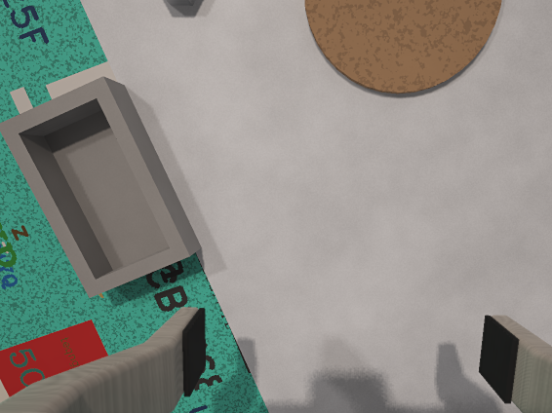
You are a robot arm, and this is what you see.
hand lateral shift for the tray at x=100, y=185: left by 12.3 centimetres
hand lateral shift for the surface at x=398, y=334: right by 3.8 centimetres
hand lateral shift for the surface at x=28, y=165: left by 14.7 centimetres
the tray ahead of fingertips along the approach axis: 7.4 centimetres
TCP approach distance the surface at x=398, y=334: 7.5 centimetres
